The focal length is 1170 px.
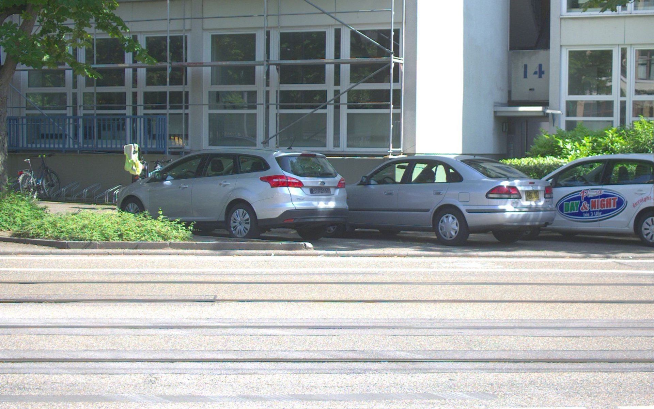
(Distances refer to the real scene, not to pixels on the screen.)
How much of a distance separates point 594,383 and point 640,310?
12.1ft

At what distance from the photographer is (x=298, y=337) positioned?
9365 millimetres

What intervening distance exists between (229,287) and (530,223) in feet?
22.2

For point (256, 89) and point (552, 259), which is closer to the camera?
point (552, 259)

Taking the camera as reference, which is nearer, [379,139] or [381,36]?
[379,139]

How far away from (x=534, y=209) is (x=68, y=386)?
11400mm

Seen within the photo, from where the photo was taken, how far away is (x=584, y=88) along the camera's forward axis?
1317 inches

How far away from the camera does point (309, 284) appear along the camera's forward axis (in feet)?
42.3

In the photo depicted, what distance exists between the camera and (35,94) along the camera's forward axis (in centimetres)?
3056

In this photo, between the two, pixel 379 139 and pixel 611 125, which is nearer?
pixel 379 139

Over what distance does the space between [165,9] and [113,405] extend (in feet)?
74.3

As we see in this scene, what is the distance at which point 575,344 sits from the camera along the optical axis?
9.33 m

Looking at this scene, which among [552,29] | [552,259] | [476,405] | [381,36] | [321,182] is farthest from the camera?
[552,29]

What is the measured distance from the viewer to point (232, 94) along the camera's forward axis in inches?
1124

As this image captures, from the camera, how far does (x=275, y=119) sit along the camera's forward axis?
2672 centimetres

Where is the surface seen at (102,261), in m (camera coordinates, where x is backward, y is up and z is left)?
(-15.74, -0.82, 3.00)

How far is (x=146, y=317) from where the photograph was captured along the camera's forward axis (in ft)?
34.1

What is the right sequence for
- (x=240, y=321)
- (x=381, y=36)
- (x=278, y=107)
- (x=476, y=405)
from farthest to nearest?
(x=381, y=36)
(x=278, y=107)
(x=240, y=321)
(x=476, y=405)

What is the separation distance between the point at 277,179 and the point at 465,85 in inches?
466

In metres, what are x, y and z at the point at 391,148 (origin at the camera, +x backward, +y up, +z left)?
(-26.81, 1.19, -1.52)

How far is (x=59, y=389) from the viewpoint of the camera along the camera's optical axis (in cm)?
740

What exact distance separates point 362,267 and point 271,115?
43.5 ft

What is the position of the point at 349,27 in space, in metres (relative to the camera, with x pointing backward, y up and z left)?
(-26.87, 3.95, -0.58)
